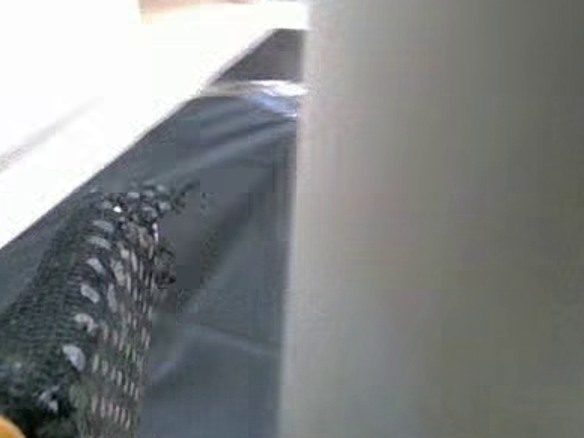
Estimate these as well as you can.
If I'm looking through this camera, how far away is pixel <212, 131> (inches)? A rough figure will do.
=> Pixel <212, 131> sits about 24 in away.
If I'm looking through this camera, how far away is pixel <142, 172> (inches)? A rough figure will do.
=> Pixel <142, 172> sits about 21 in away.
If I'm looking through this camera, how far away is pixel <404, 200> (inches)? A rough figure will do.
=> Pixel <404, 200> sits about 2 in away.
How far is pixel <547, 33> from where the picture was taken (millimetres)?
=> Roughly 40 mm.
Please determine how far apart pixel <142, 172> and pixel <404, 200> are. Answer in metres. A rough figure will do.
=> Estimated: 0.50 m.
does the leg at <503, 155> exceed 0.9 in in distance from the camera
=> Yep
